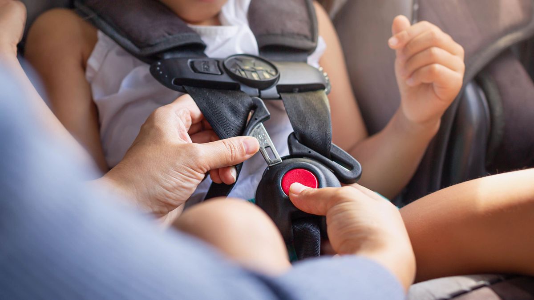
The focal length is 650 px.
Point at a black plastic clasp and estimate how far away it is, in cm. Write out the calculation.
Location: (240, 75)
Opposite edges: (150, 70), (328, 80)
Span in pixels = √((328 - 150)² + (80 - 70)²) = 178 px
Actual span ≈ 16.1 cm
Distance = focal length · actual span / span in pixels = 650 · 16.1 / 178 = 58.8 cm
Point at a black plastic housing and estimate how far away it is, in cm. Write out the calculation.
Location: (282, 201)
Opposite edges: (270, 218), (313, 160)
Span in pixels = √((313 - 270)² + (218 - 160)²) = 72 px
Actual span ≈ 5.8 cm
Distance = focal length · actual span / span in pixels = 650 · 5.8 / 72 = 52.4 cm
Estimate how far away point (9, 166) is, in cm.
32.5
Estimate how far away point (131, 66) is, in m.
0.628
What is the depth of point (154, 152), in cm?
50.5
